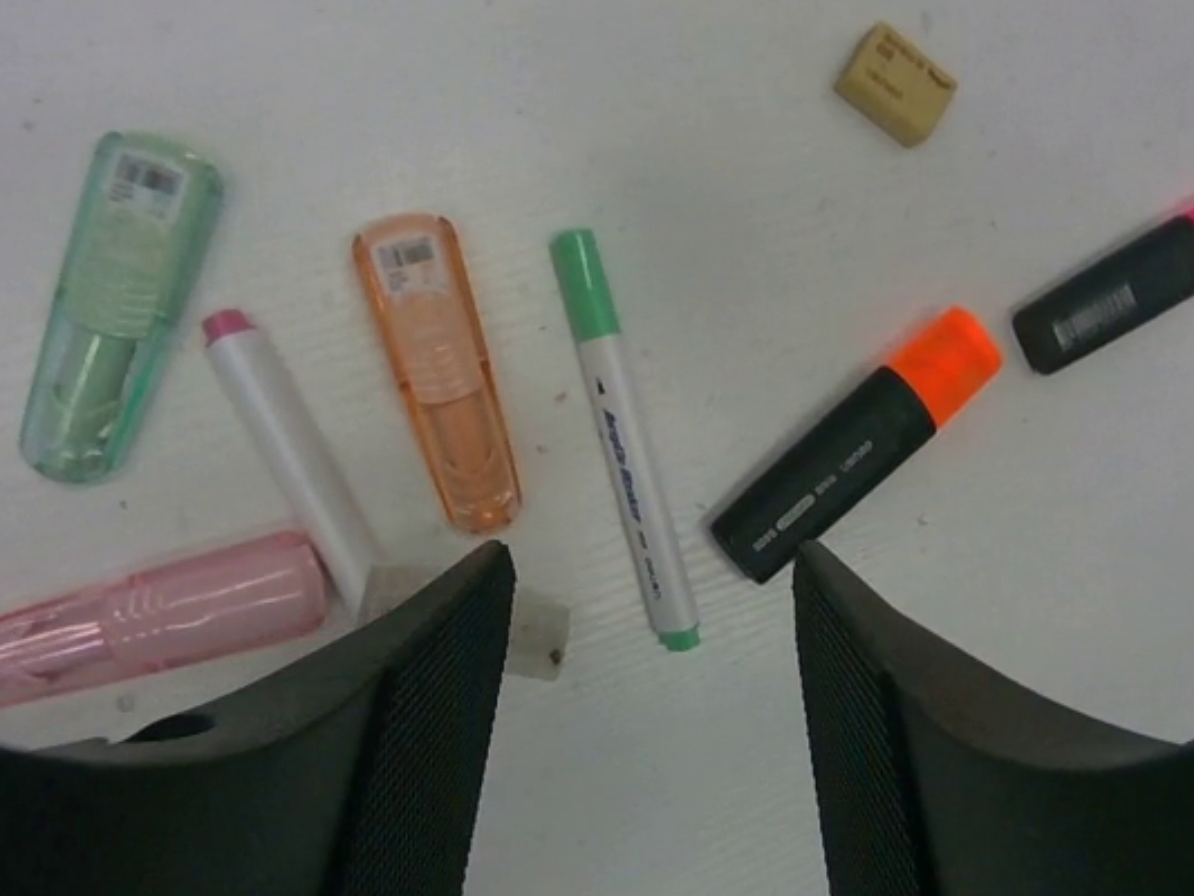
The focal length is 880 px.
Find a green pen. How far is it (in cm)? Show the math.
Pixel: (623, 437)
Opposite edges: (569, 232), (681, 650)
Size in pixels = sqrt((681 - 569)^2 + (650 - 232)^2) = 433 px
True size: about 12.3 cm
Depth = focal length * true size / size in pixels = 880 * 12.3 / 433 = 25.0 cm
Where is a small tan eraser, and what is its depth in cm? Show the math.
Pixel: (897, 84)
Opposite edges: (853, 52), (939, 120)
Size in pixels = sqrt((939 - 853)^2 + (120 - 52)^2) = 110 px
True size: about 3.4 cm
Depth = focal length * true size / size in pixels = 880 * 3.4 / 110 = 27.2 cm
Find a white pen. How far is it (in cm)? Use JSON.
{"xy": [292, 451], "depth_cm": 22.3}
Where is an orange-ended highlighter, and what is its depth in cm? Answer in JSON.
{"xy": [856, 444], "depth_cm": 25.9}
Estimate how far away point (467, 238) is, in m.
0.240
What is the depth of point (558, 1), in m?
0.246
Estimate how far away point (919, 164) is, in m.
0.280
